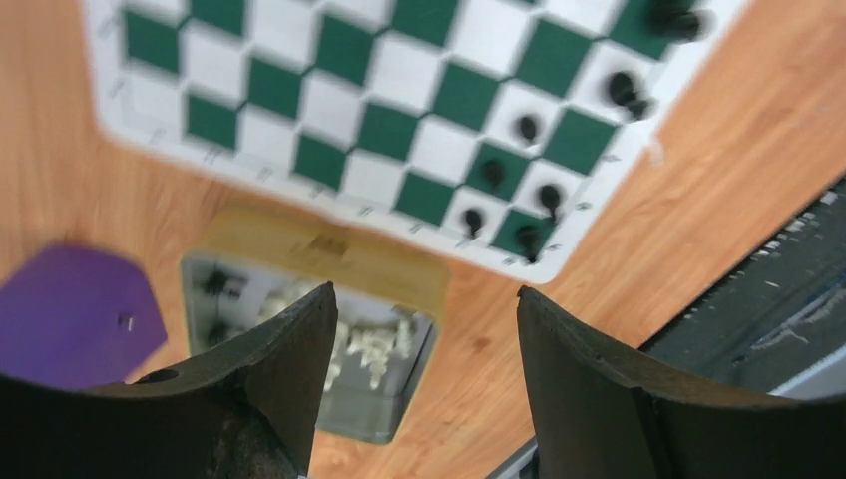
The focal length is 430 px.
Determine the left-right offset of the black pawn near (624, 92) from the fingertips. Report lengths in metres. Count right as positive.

0.108

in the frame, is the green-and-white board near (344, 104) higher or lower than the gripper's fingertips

Higher

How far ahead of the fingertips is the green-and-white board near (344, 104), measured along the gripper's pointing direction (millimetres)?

152

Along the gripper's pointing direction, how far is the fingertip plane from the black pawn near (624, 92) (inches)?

5.3

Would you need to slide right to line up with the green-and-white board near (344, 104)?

No

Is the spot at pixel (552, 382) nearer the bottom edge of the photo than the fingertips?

Yes

